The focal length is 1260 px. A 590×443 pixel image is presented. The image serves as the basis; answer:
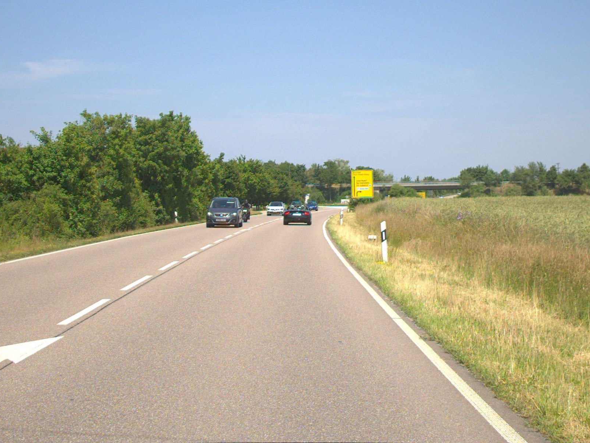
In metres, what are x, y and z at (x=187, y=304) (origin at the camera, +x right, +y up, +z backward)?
(-1.54, -1.18, -18.08)

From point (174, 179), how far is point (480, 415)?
7090 cm

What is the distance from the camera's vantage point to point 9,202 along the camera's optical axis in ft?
177

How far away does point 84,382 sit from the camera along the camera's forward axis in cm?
1036

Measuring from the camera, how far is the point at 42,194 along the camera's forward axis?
5437cm

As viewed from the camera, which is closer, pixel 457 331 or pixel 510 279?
pixel 457 331

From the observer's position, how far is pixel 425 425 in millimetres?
8664

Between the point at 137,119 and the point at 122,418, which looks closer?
the point at 122,418

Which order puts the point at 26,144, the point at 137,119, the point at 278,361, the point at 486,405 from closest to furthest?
the point at 486,405
the point at 278,361
the point at 26,144
the point at 137,119

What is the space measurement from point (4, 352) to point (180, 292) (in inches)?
319

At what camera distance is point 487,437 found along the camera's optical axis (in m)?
8.26

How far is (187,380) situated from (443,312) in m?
6.36

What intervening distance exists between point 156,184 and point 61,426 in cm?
7098

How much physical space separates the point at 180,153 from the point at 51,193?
27.5 metres

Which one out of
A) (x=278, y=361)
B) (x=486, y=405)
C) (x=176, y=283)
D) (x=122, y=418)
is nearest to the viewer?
(x=122, y=418)

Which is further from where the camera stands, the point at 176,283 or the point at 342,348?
the point at 176,283

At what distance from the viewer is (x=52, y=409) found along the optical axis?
9025 millimetres

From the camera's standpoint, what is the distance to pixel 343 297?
19.7m

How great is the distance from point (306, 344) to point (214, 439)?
17.3 feet

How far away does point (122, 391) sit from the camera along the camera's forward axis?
9970 mm

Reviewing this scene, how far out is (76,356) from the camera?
1206 cm

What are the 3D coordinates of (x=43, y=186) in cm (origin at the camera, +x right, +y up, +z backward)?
(-1060, 148, -5319)

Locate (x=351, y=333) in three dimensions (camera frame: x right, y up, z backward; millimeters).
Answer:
(652, -1273, -14460)
